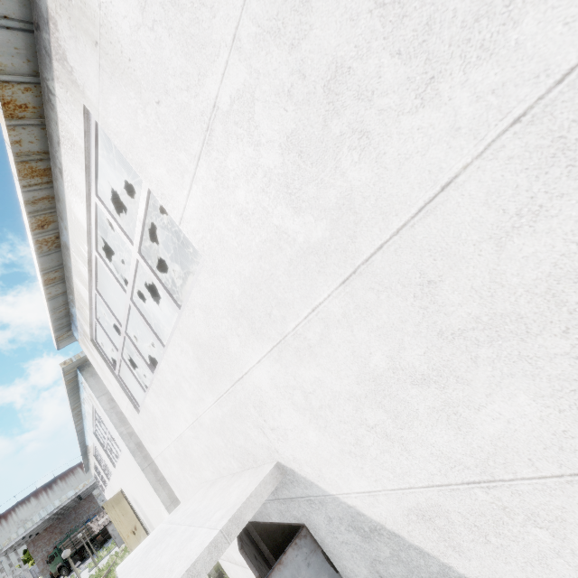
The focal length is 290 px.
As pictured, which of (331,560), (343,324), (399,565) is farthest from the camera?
(331,560)

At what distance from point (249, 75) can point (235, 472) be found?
4.42 m

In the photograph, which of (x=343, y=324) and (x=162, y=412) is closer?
(x=343, y=324)

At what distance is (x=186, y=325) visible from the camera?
3240mm

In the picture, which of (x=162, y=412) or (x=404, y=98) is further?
(x=162, y=412)

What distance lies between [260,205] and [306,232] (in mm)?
389

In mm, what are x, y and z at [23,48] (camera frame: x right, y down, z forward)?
(-2759, -2505, 3008)

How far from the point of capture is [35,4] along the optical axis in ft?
9.04

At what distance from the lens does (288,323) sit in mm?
2143

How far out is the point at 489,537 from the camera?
171 centimetres

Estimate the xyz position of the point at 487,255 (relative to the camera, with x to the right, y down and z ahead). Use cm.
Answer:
(82, -14, 120)

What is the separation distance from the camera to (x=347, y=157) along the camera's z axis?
1419 mm

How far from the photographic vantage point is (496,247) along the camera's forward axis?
1172 millimetres

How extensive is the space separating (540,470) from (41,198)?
6.20 m

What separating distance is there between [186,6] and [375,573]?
15.0ft

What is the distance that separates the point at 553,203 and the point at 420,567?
2712 millimetres

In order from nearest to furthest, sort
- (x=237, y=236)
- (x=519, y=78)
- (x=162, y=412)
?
(x=519, y=78)
(x=237, y=236)
(x=162, y=412)

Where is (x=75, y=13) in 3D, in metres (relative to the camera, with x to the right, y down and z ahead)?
(-1.77, -2.29, 2.40)

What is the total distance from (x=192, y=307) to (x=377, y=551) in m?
2.76

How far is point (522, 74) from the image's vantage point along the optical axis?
3.13 feet

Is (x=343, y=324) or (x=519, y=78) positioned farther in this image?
(x=343, y=324)

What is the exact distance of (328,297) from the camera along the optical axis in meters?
1.81

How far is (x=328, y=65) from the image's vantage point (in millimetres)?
1319
